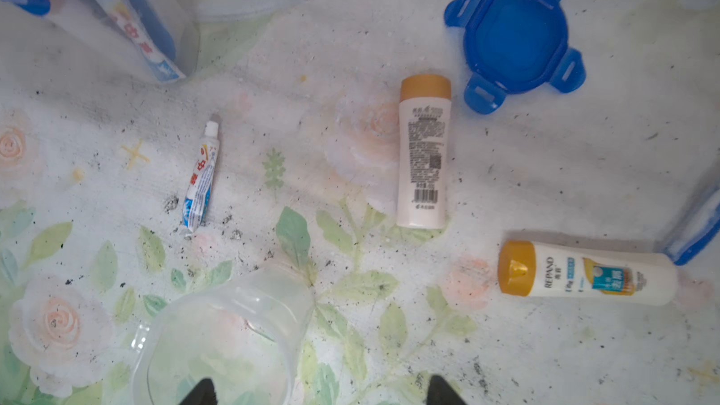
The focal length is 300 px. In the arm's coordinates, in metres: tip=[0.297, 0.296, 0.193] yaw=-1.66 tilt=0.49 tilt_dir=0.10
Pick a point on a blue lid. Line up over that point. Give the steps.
Blue lid: pixel (520, 53)
Going straight down, the gripper lands at: (341, 280)
Offset right in the image ≈ 0.154 m
Offset up in the image ≈ 0.189 m
Image right, in the arm's axes = (cos(yaw), sin(yaw)) = (cos(-1.66), sin(-1.66)) = (-0.089, -0.996)
Image up, in the arm's axes = (-sin(yaw), cos(yaw)) = (0.996, -0.089)
Move = offset right × image right + offset up × image up = 0.154 × (-0.089, -0.996) + 0.189 × (0.996, -0.089) = (0.175, -0.170) m
Goal = tip + move = (0.297, 0.296) + (0.175, -0.170) = (0.472, 0.126) m
Distance to move = √(0.175² + (-0.170)²) = 0.244 m
Lined up before the move (within 0.02 m)? 0.244 ≥ 0.02, so no
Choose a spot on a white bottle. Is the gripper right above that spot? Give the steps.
White bottle: pixel (424, 95)
Going straight down, the gripper lands at: (341, 280)
Offset right in the image ≈ 0.069 m
Offset up in the image ≈ 0.151 m
Image right, in the arm's axes = (cos(yaw), sin(yaw)) = (cos(-1.66), sin(-1.66)) = (-0.089, -0.996)
Image up, in the arm's axes = (-sin(yaw), cos(yaw)) = (0.996, -0.089)
Move = offset right × image right + offset up × image up = 0.069 × (-0.089, -0.996) + 0.151 × (0.996, -0.089) = (0.144, -0.082) m
Goal = tip + move = (0.297, 0.296) + (0.144, -0.082) = (0.441, 0.214) m
Distance to move = √(0.144² + (-0.082)²) = 0.166 m
Lined up (within 0.02 m)? 0.166 ≥ 0.02, so no
